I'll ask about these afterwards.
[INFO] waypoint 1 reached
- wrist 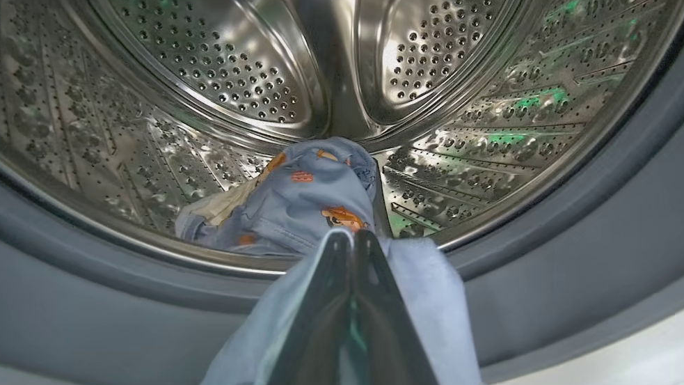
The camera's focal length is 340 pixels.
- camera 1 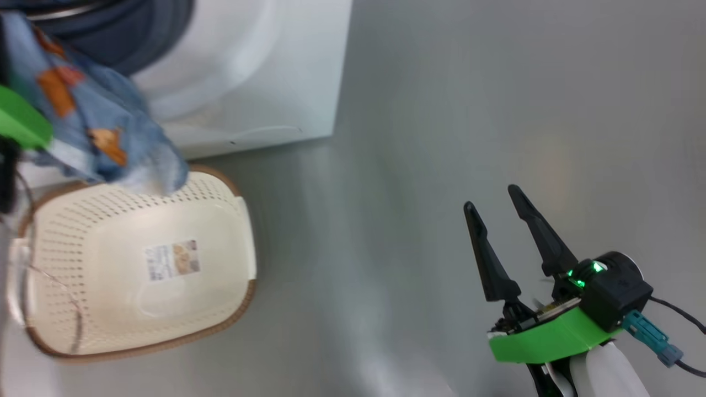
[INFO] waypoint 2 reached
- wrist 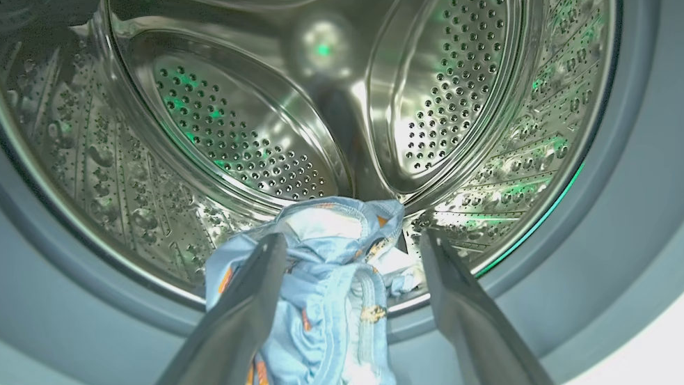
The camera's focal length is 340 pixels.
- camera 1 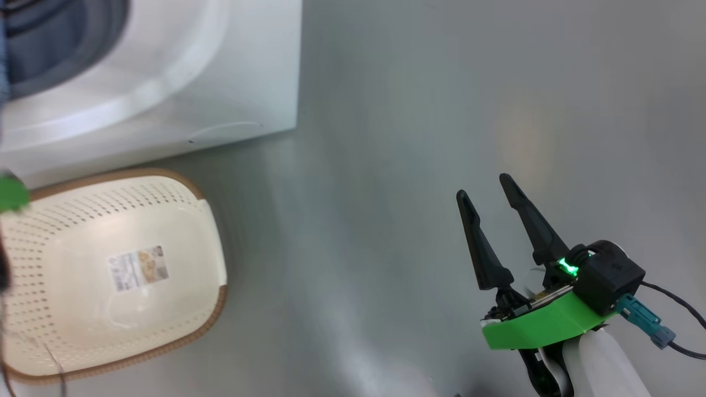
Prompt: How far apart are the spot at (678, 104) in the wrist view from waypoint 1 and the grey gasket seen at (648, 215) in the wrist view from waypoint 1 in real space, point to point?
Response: Approximately 0.044 m

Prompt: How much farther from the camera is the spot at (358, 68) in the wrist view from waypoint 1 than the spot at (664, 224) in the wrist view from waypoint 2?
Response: 0.264 m

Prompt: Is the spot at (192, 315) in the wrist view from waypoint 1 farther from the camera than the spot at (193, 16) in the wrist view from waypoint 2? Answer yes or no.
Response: No

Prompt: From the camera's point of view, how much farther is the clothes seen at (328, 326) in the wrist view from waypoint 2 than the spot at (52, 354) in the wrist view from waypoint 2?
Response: Approximately 0.046 m

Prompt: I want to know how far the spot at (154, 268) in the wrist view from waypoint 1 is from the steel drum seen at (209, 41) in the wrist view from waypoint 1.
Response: Approximately 0.277 m

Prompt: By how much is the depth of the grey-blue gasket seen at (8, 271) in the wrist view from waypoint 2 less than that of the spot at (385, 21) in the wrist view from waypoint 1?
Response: 0.211 m

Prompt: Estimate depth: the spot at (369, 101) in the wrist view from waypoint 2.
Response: Approximately 0.412 m

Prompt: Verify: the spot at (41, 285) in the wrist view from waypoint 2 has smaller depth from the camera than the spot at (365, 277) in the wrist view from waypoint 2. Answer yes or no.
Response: Yes

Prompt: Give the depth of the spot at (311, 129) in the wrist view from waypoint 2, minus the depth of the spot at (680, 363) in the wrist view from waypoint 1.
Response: 0.279 m

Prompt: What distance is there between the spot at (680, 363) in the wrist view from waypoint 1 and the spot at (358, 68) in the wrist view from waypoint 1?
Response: Approximately 0.353 m

